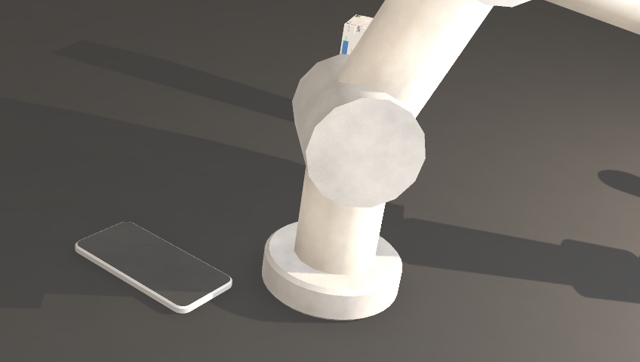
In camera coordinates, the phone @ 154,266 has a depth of 0.80 m.
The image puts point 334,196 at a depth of 0.72 m.
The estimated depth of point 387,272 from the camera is 0.80 m.
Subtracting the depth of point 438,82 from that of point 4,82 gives 0.46 m.
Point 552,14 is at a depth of 2.05 m.
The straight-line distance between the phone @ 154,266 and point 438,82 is 0.33 m.
